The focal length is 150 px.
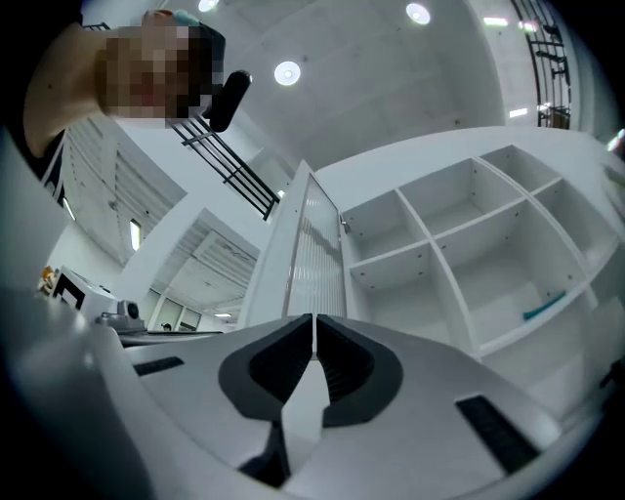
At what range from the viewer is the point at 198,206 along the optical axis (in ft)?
3.939

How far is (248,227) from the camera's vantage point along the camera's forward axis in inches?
66.79

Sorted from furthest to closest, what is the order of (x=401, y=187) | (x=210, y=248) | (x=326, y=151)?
(x=326, y=151) → (x=210, y=248) → (x=401, y=187)

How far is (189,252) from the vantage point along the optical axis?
2041 millimetres

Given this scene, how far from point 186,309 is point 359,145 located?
332.21 inches

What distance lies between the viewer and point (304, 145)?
156.52 inches

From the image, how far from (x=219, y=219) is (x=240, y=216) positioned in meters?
0.301

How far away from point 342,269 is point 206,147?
2535 millimetres

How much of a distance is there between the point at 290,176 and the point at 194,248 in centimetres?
286.9

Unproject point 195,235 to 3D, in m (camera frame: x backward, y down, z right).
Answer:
(-1.755, -0.143, -1.670)

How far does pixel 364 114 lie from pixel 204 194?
4.480 metres

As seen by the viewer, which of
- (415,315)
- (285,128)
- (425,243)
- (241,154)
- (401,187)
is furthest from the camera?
(285,128)

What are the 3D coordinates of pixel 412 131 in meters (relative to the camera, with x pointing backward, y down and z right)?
(-3.151, -3.319, 2.843)

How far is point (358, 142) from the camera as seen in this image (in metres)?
3.814

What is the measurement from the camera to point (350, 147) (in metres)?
3.981

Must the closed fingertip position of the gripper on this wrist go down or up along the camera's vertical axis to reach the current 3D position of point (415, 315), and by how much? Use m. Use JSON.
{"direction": "down", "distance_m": 0.211}

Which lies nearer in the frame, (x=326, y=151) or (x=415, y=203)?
(x=415, y=203)

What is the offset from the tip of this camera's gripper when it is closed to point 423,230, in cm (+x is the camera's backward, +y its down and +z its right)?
(-27.6, -9.8, 33.3)

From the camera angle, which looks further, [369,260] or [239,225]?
[239,225]

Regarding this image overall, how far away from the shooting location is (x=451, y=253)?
0.391 metres

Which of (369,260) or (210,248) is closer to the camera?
(369,260)

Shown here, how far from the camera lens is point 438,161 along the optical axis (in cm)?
83.0

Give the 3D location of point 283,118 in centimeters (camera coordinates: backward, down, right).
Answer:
(-308.6, -330.3, -79.1)

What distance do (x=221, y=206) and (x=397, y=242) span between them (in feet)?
5.538

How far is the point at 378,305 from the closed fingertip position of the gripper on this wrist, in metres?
0.578

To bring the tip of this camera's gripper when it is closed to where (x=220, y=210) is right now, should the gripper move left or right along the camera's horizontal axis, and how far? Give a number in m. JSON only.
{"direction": "left", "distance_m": 1.010}

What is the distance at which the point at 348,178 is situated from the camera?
146.3 centimetres
